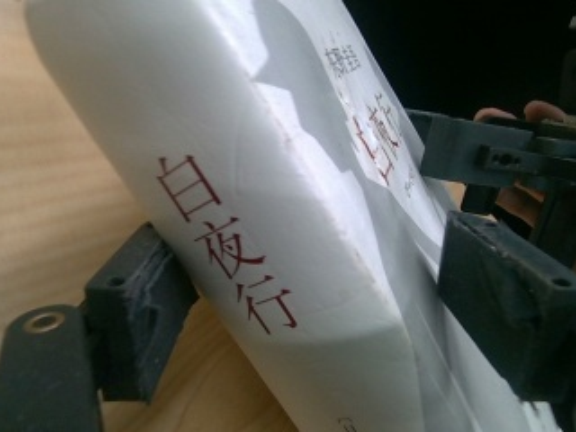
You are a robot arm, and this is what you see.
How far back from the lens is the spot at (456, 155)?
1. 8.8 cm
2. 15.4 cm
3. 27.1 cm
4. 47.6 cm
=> 2.
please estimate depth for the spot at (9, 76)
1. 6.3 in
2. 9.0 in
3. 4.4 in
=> 1.
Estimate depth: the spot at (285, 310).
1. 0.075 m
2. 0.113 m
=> 1.
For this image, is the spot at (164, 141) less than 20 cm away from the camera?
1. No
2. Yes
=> 2.
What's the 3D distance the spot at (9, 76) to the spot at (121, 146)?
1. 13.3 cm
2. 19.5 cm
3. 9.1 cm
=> 1.
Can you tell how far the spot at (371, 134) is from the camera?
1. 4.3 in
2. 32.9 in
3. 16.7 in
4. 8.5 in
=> 1.
